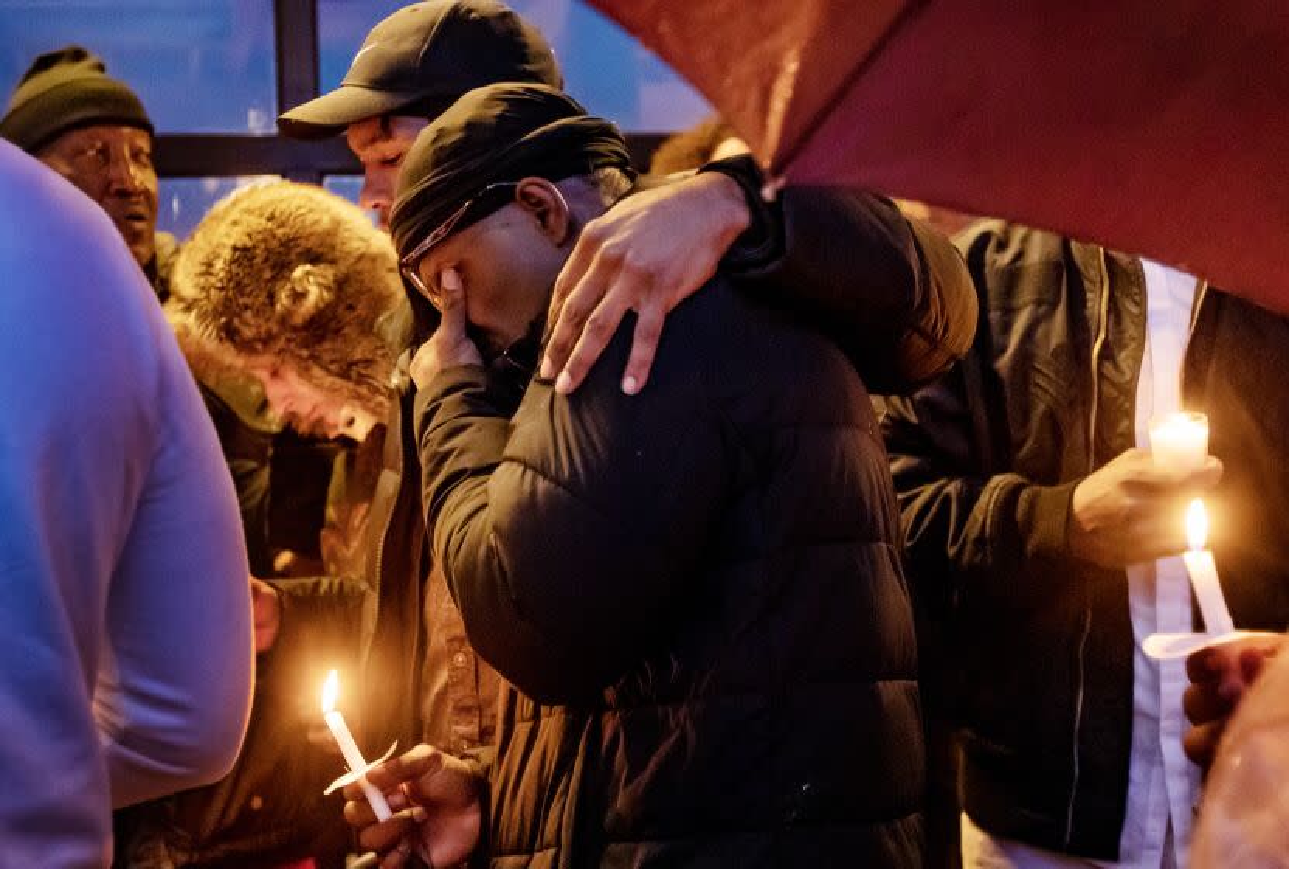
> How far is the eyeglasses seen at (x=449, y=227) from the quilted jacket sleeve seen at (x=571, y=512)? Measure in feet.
1.2ft
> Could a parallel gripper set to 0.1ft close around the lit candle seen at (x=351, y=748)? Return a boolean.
true
